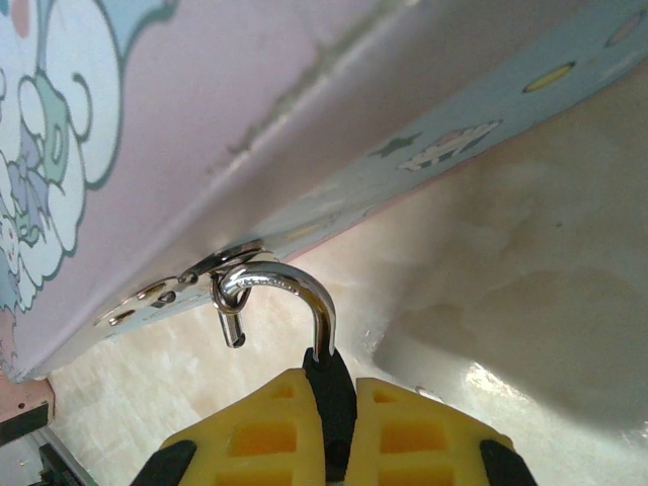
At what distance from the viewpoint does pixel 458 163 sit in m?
0.090

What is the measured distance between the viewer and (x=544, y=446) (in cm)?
9.3

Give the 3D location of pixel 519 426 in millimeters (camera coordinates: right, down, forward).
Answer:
(48, 44, 96)

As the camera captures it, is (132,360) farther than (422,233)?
Yes

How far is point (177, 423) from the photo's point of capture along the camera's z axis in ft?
0.741

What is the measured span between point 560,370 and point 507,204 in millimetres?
39

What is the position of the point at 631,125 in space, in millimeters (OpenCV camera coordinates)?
(55, -22, 71)

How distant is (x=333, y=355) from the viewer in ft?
0.307

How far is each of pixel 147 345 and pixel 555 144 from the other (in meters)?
0.226

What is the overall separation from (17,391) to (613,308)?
0.495 meters

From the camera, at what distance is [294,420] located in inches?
2.78

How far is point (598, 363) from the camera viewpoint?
0.082 meters

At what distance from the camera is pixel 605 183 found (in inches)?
2.97

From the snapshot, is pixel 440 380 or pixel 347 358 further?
pixel 347 358

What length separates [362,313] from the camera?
12.1cm

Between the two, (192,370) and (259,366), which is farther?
(192,370)

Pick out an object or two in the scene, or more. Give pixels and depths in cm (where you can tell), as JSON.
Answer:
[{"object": "light-blue tin", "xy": [203, 131]}, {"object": "padlock", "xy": [330, 378], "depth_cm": 8.7}, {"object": "silvery shackle", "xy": [300, 282], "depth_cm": 8.2}]

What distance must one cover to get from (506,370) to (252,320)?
9.6 cm
